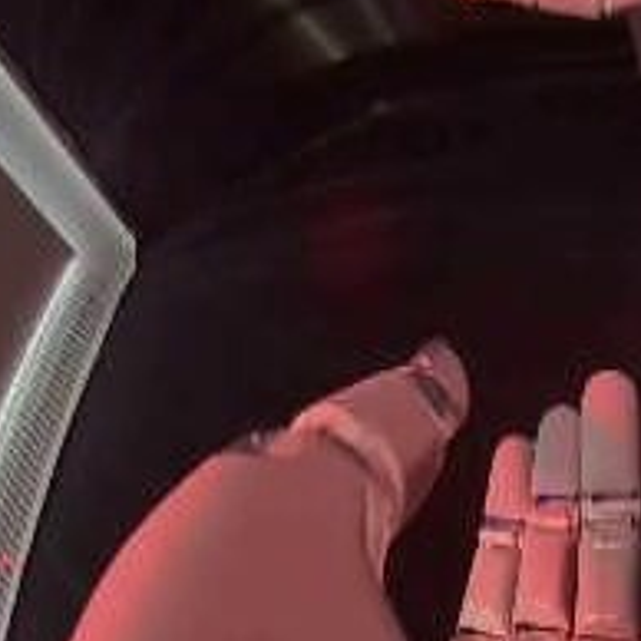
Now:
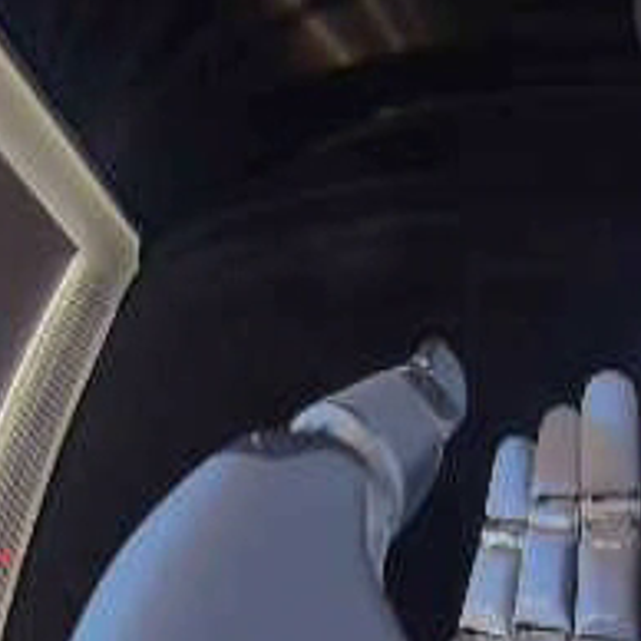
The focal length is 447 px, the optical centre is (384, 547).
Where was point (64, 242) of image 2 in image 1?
[61, 246]
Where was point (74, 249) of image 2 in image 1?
[71, 252]
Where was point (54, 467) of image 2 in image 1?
[54, 470]
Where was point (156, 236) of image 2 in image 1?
[153, 237]
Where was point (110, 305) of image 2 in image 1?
[107, 308]
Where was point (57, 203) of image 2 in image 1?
[53, 206]
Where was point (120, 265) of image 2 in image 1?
[117, 268]
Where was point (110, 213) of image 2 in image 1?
[106, 215]
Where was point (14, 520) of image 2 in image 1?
[15, 524]
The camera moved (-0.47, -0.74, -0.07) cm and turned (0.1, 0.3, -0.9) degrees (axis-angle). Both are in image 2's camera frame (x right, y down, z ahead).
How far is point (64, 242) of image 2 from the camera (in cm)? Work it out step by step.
In image 1: (61, 246)
Lens distortion: too large to triangulate
Depth ≈ 120.8 cm
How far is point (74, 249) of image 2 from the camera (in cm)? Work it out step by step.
In image 1: (71, 252)
Lens distortion: too large to triangulate
Depth ≈ 124.4 cm
